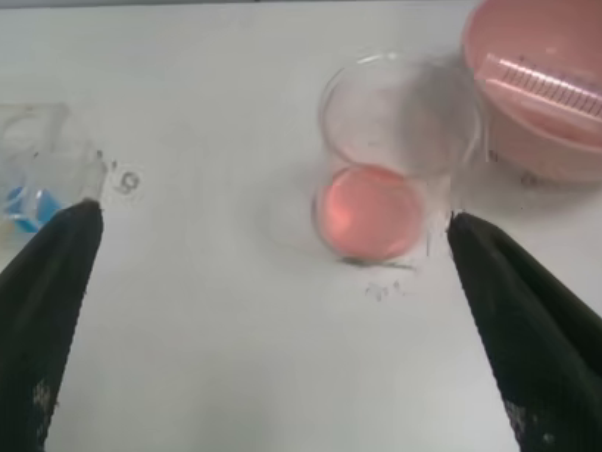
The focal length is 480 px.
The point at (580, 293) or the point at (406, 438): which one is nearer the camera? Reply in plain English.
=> The closer one is the point at (406, 438).
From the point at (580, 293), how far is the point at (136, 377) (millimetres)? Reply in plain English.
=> About 279 millimetres apart.
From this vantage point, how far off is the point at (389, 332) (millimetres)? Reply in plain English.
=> It's 301 millimetres away.
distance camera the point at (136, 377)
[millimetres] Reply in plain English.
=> Roughly 283 millimetres from the viewpoint.
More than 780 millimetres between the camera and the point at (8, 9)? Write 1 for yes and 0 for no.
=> 0
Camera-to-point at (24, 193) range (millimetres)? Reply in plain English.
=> Looks like 301 millimetres.
